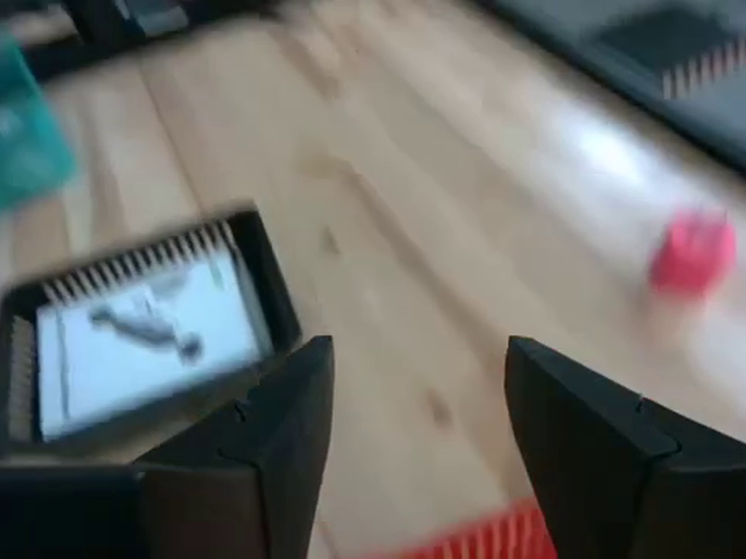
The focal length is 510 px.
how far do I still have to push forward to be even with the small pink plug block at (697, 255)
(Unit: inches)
6.8 inches
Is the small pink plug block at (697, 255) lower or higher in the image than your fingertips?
higher
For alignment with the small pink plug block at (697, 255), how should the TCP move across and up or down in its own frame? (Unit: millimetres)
166 millimetres right, 33 millimetres down
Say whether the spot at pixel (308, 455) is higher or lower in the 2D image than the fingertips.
lower
